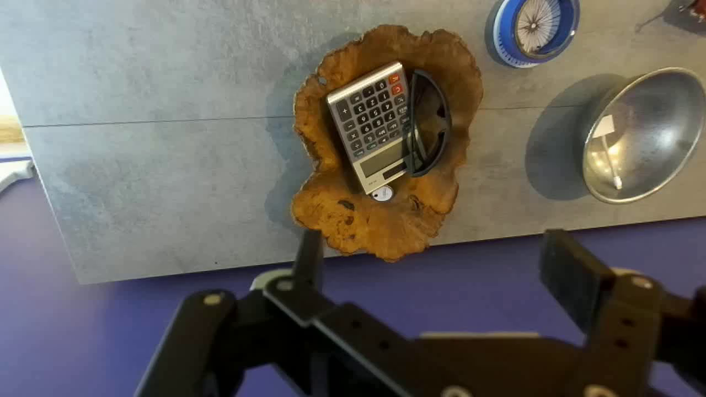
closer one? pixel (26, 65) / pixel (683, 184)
pixel (26, 65)

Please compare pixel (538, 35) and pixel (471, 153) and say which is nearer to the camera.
pixel (538, 35)

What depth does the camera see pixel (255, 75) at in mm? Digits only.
480

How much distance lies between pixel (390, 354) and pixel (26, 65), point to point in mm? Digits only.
525

